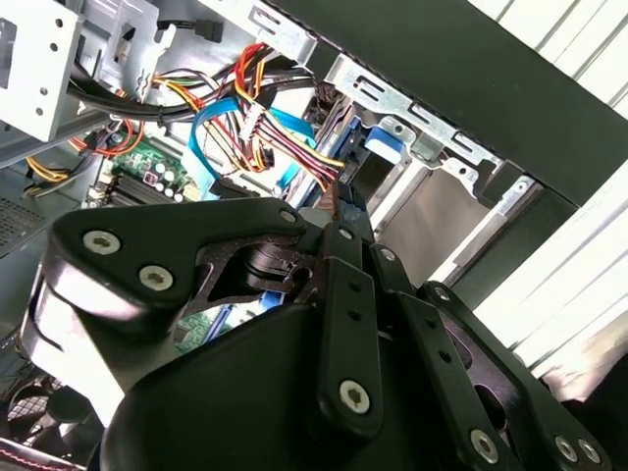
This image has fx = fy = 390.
How far does the point at (524, 30) lie from the point of view of this shot? Use inches. Format: JSON -> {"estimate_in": 11.3}
From where this photo was taken, how far away is the point at (611, 250)? Use inches. Format: JSON -> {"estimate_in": 14.3}
Which one is more in the foreground, the point at (344, 169) or the point at (55, 324)? Format: JSON -> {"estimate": "point at (55, 324)"}
Which of the two, the point at (67, 403) or the point at (94, 324), is further from the camera? Format: JSON -> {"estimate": "point at (67, 403)"}
